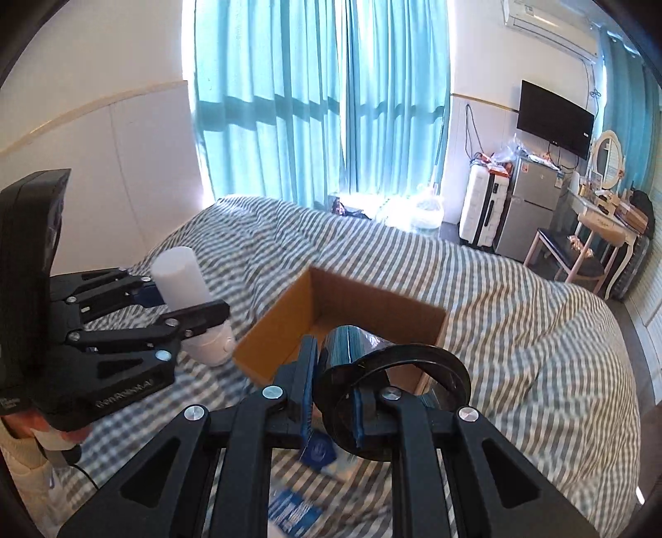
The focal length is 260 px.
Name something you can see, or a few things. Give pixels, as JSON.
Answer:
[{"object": "dark translucent cup", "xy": [389, 373]}]

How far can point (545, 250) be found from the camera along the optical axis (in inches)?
67.32

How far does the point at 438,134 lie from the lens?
182.0cm

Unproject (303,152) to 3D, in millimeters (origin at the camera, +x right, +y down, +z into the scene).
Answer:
(-187, -852, 1581)

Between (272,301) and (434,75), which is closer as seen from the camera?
(272,301)

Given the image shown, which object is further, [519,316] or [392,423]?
[519,316]

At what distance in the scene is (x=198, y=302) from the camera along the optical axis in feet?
0.48

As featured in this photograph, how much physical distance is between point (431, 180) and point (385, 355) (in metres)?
2.38

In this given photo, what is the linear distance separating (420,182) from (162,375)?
243.5 cm

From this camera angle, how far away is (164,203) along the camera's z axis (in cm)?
75.0

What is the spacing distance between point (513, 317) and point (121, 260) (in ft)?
3.57

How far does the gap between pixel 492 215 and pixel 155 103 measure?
2025 mm

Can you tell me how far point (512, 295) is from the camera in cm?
44.2

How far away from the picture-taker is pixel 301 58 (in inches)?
45.88

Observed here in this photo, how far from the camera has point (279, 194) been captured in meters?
1.51

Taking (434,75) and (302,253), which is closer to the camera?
(302,253)

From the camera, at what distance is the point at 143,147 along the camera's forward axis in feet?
1.93

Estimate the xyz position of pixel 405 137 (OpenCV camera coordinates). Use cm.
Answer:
(65.5, -124.0, 194.5)
